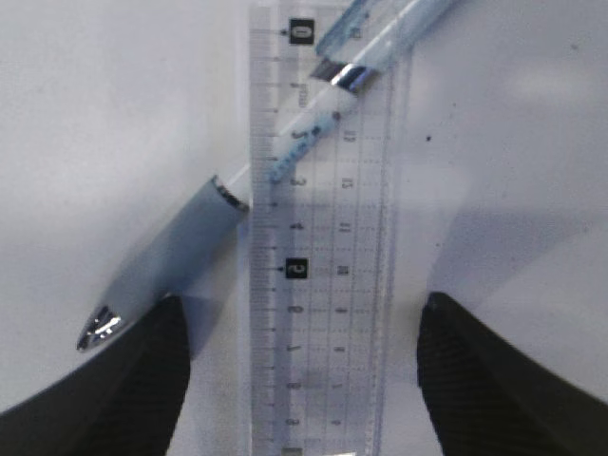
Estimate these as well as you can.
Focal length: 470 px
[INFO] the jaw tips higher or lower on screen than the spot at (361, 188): Lower
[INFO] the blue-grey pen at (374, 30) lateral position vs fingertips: 0.6 inches right
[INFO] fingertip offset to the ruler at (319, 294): 0.2 inches right, then 0.4 inches up, then 0.3 inches back
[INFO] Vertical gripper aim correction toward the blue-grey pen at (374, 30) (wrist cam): Up
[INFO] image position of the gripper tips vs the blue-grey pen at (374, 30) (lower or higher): Lower
